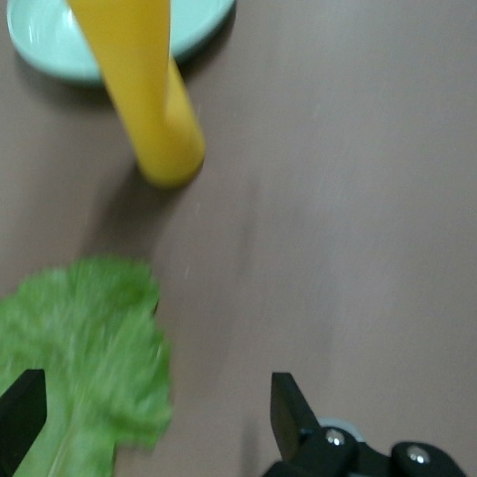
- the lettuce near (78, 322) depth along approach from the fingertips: 59mm
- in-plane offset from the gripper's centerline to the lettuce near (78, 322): 51mm to the left, then 6mm up
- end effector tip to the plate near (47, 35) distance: 306mm
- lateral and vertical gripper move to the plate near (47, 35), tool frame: 107mm to the left, then 215mm up
